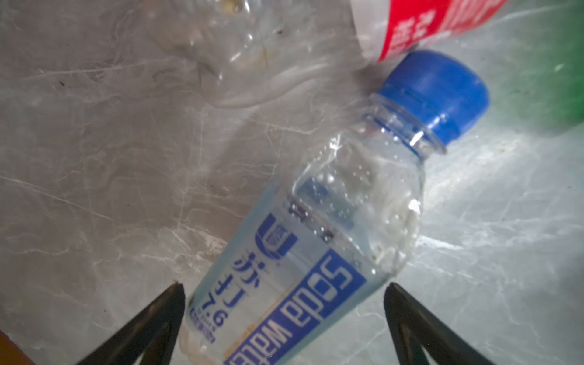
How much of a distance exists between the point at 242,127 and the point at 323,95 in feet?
0.161

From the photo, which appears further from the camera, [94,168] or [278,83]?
[94,168]

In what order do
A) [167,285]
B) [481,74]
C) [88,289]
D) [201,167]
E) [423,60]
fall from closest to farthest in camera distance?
[423,60], [481,74], [201,167], [167,285], [88,289]

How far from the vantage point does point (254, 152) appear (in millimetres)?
124

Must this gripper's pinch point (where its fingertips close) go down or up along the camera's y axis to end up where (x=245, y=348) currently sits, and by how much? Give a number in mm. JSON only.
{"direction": "down", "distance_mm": 17}

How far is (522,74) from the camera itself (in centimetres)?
9.0

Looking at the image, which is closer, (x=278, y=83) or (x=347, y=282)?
(x=347, y=282)

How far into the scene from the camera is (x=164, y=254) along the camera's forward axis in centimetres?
16.2

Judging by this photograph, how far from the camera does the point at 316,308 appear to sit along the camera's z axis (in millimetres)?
76

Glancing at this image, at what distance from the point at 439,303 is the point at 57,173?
288 millimetres

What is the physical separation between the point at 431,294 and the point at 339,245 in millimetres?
102

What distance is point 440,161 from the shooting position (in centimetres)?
10.5

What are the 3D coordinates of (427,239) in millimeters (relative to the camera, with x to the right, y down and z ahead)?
(82, 32, 117)

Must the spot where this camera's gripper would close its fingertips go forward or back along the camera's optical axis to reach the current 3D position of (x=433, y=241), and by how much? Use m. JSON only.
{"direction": "forward", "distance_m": 0.023}

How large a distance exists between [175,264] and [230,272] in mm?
108

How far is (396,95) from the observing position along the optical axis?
6.8cm

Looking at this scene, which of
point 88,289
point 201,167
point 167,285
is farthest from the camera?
point 88,289

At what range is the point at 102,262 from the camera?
0.180 metres

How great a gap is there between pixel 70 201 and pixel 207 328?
0.168 m

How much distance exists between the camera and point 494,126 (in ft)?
0.317

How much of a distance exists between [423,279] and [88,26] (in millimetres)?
249

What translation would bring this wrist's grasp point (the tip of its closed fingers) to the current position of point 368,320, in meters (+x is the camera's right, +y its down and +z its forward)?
(0.058, 0.040, 0.046)

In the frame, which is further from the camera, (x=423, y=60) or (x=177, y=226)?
(x=177, y=226)

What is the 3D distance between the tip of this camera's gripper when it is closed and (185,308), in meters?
0.046

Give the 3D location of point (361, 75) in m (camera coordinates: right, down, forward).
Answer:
(0.038, -0.048, 0.102)

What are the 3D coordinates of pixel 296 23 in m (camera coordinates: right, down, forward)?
(0.006, -0.072, 0.102)

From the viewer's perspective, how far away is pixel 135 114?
0.441 feet
